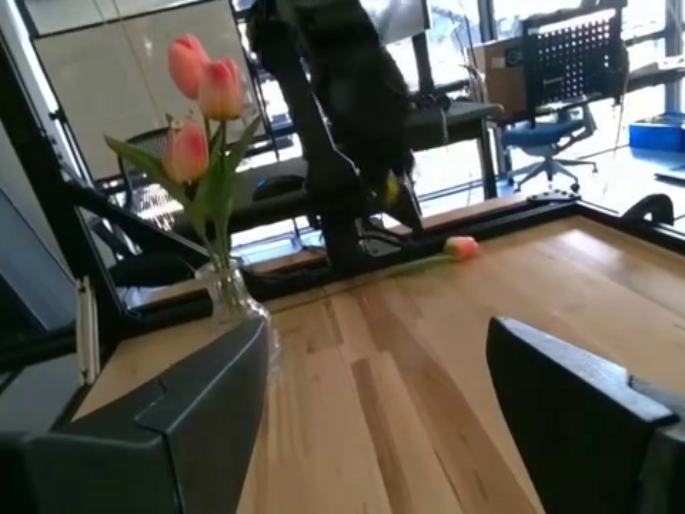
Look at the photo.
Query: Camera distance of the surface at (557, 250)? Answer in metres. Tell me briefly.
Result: Maybe 0.63 m.
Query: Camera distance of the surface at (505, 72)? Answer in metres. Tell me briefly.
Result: Maybe 2.20 m.
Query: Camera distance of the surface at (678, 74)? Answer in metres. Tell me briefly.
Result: Maybe 2.34 m.
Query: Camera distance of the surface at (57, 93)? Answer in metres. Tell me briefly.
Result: Maybe 2.86 m.
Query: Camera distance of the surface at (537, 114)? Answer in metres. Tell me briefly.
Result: Maybe 2.24 m.
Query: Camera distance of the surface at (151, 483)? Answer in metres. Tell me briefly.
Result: Maybe 0.05 m.
